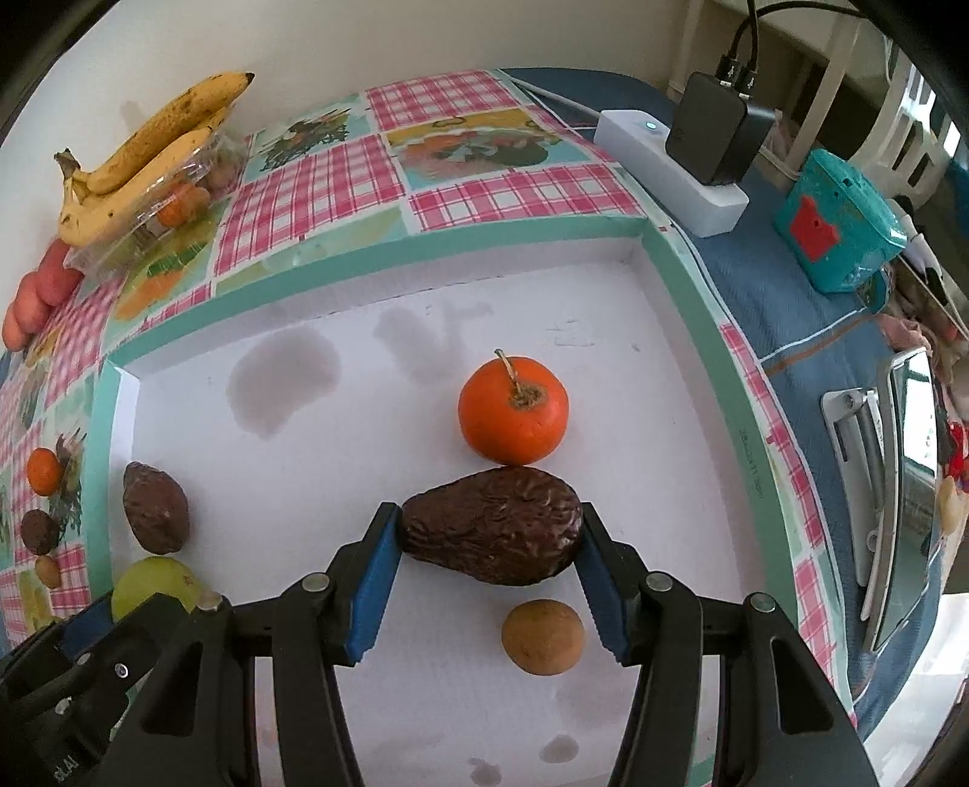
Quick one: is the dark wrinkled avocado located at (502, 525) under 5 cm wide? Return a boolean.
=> true
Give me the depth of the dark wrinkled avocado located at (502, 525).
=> about 9.5 cm
